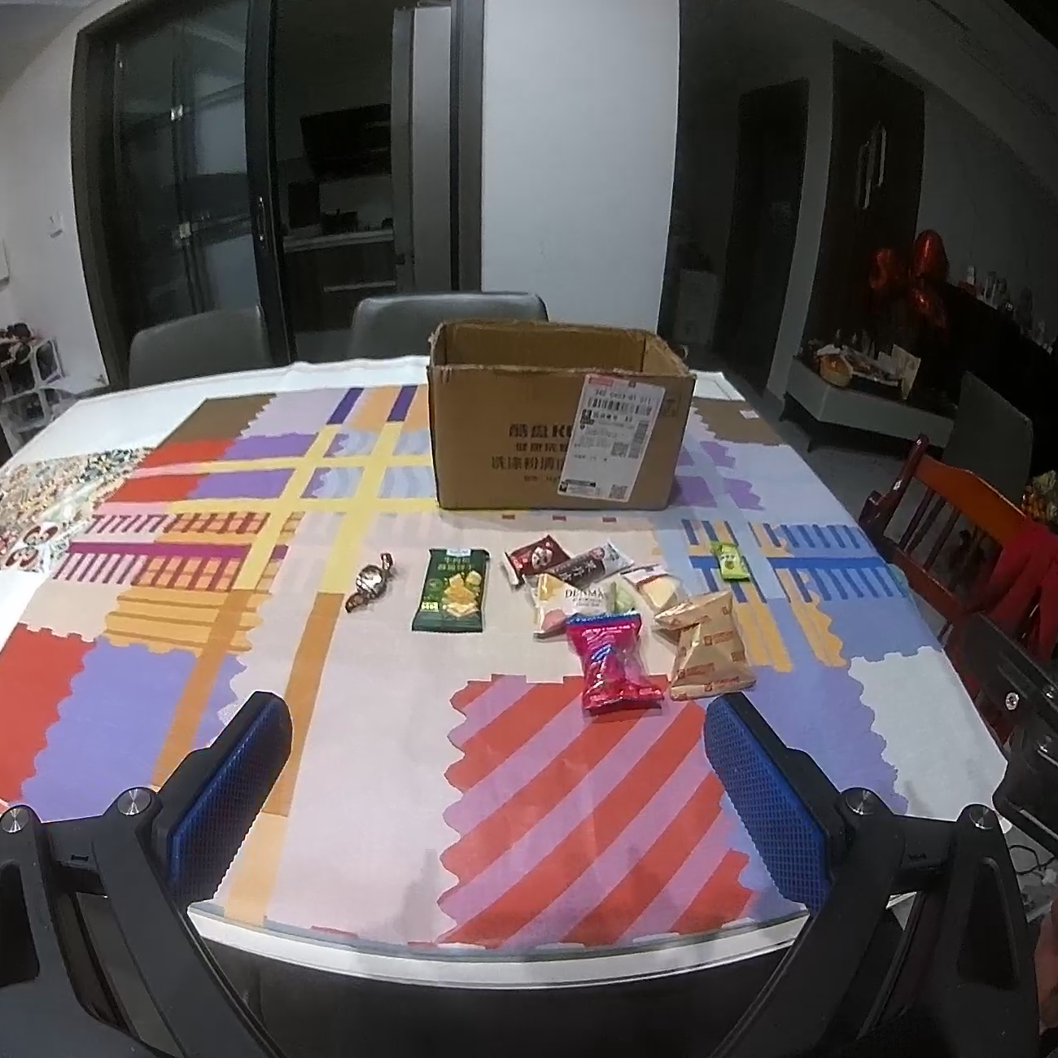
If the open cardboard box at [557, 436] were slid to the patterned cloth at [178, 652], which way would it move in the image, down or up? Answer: down
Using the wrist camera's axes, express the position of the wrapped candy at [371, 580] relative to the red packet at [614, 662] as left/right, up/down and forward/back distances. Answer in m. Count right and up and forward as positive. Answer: (-0.182, 0.051, 0.073)
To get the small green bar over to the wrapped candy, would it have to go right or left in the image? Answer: left
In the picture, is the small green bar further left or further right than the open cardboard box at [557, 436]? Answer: right
